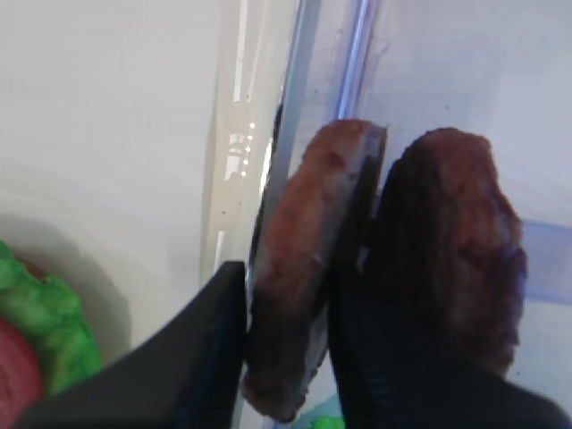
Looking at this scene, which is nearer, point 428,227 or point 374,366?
point 374,366

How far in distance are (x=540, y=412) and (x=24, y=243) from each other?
0.632ft

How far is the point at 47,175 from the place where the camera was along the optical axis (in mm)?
179

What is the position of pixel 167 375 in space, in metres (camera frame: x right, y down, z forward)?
(-0.018, 0.026, 0.066)

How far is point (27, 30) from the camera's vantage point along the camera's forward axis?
0.556 ft

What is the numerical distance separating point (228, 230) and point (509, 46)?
0.448ft

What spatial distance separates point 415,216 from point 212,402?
0.077 m

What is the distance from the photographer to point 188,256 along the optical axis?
187 millimetres

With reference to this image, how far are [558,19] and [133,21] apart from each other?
167 mm

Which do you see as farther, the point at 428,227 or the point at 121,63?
the point at 121,63

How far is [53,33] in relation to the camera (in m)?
0.170

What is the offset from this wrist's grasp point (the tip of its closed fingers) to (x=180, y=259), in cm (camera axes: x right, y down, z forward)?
(-4.6, 0.0, 6.5)

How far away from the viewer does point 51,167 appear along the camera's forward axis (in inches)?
7.04

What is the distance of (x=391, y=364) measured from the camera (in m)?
0.070

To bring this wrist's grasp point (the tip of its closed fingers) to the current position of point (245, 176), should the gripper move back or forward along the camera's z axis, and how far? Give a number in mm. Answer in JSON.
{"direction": "forward", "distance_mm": 59}

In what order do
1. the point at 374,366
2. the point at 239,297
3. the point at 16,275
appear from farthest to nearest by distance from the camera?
1. the point at 16,275
2. the point at 239,297
3. the point at 374,366

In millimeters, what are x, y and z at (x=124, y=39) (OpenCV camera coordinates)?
(-64, -63, 171)

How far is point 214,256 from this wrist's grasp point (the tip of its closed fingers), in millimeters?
72

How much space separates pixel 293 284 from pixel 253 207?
0.277ft

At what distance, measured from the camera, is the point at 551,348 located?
19.9 centimetres

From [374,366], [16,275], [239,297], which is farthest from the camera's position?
[16,275]

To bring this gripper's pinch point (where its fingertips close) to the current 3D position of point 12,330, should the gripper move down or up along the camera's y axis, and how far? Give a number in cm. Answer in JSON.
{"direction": "down", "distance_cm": 2.3}

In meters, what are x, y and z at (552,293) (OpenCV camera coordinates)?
(0.117, 0.041, 0.194)

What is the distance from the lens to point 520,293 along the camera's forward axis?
9.3 cm

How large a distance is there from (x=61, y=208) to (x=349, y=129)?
0.130 m

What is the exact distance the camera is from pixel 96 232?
0.184 metres

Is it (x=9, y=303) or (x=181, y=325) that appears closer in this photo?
(x=181, y=325)
